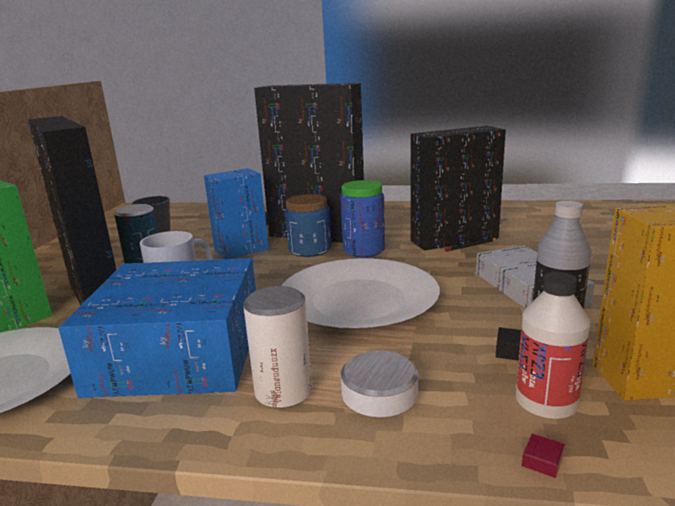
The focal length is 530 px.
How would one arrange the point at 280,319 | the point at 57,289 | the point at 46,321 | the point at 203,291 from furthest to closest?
the point at 57,289 > the point at 46,321 > the point at 203,291 > the point at 280,319

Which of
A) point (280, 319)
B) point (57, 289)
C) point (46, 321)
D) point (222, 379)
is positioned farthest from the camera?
point (57, 289)

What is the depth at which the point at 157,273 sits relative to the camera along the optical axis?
712 millimetres

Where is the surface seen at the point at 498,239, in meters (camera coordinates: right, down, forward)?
(0.319, -0.028, 1.042)

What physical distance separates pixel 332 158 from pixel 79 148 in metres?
0.457

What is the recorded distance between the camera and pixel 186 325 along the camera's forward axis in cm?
57.9

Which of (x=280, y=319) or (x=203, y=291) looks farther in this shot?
(x=203, y=291)

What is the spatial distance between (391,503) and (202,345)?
0.857 feet

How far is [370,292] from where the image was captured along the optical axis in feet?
2.736

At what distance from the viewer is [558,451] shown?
47.7 centimetres

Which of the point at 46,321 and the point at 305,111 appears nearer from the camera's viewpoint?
the point at 46,321

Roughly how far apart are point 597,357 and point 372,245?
453mm

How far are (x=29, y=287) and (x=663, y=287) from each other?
32.55 inches

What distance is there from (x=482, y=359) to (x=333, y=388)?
189mm

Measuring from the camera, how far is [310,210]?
0.967m

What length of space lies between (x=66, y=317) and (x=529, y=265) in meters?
0.724

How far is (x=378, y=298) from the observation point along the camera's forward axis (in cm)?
81.0

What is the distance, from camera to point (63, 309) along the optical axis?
0.843 metres

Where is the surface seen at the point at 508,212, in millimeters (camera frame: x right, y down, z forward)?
(391, -94, 1203)

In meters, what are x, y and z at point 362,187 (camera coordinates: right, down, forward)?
(0.045, -0.118, 0.950)

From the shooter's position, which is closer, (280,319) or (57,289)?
(280,319)

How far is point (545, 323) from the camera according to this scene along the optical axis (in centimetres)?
51.5

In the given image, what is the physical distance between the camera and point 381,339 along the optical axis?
70.5 centimetres
